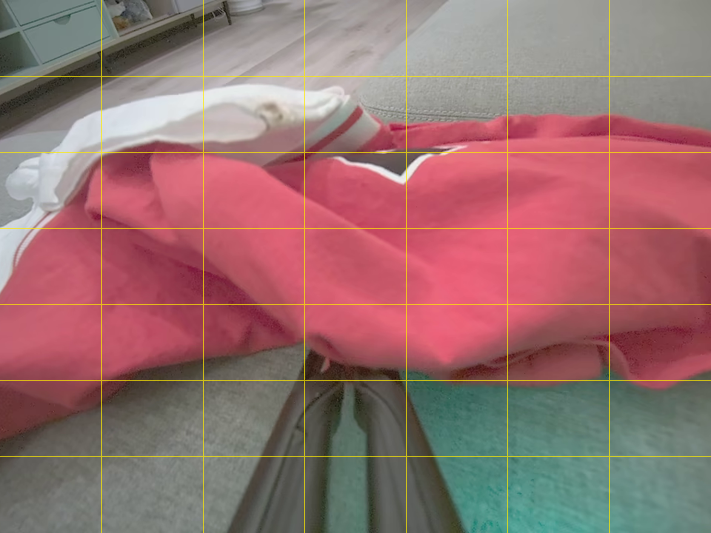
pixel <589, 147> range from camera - 155 mm
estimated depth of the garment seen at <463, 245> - 102 mm
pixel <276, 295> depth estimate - 90 mm
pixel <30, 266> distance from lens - 122 mm
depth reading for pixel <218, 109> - 109 mm
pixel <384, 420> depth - 71 mm
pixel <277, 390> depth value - 113 mm
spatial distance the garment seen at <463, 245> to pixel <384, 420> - 53 mm
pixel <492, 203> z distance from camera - 105 mm
